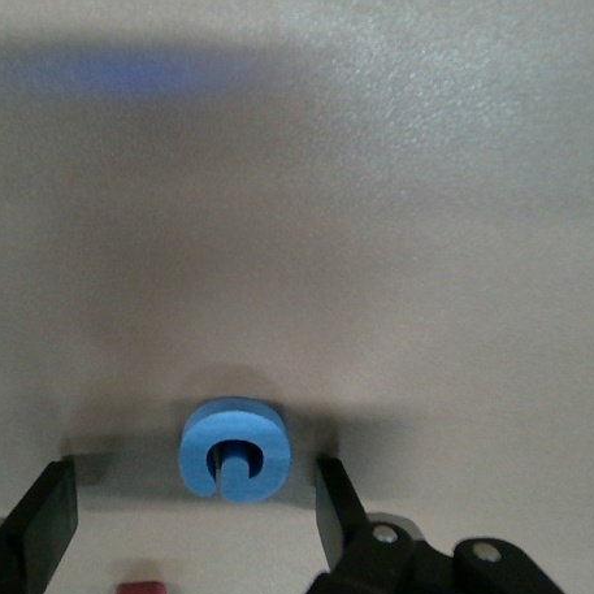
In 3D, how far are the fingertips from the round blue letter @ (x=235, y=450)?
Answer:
33 mm
